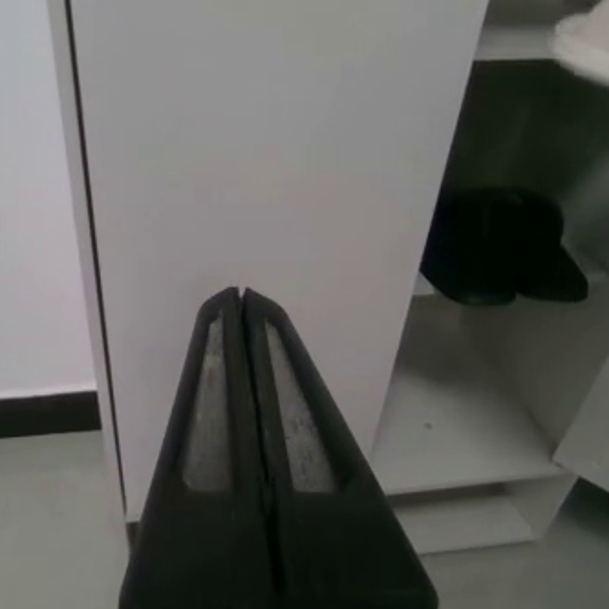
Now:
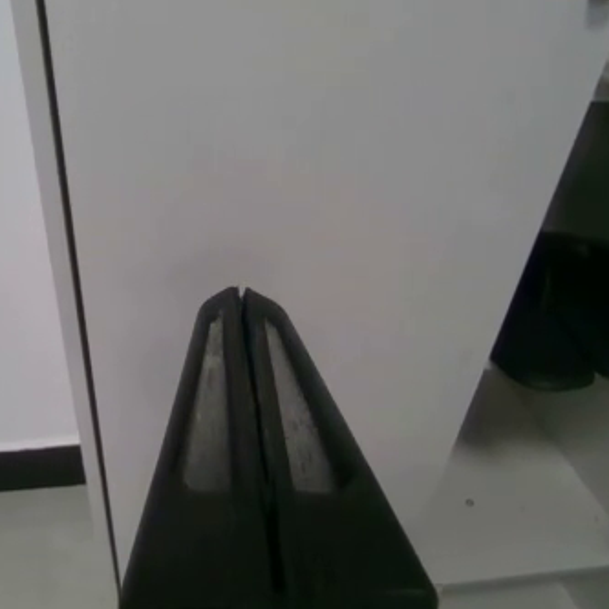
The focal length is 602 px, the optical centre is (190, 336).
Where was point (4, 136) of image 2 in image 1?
[21, 106]
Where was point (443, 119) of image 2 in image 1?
[370, 69]
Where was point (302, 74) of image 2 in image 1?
[263, 33]
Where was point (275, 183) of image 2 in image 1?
[246, 119]
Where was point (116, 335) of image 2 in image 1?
[126, 243]
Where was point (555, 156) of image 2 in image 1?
[458, 98]
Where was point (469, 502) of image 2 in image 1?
[427, 423]
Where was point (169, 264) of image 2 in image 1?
[167, 183]
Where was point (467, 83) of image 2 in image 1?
[386, 40]
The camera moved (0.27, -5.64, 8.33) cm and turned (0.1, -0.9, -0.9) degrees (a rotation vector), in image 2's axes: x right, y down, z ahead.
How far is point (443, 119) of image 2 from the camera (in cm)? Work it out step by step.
Same point in image 1: (370, 69)
Lens distortion: small
Corrected for the turn = (370, 69) rotated by (-0.1, 0.9, 0.9) degrees = (384, 72)
Parallax in x = 384 - 443 = -59 px
Pixels from centre = 384 - 190 = 194 px
Depth = (focal length · move right - pixels from centre · move ahead) / parallax = (602 · 0.27 - 194 · 8.33) / (-59) = (162.54 - 1616.02) / (-59) = -1453.48 / (-59) = 24.6 cm
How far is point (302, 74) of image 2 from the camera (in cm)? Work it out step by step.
Same point in image 1: (263, 33)
Lens distortion: small
Corrected for the turn = (263, 33) rotated by (-0.1, 0.9, 0.9) degrees = (277, 35)
Parallax in y = 35 - 74 = -39 px
Pixels from centre = 35 - 336 = -301 px
Depth = (focal length · move down - pixels from centre · move ahead) / parallax = (602 · (-5.64) - (-301) · 8.33) / (-39) = (-3395.28 - (-2507.33)) / (-39) = -887.95 / (-39) = 22.8 cm
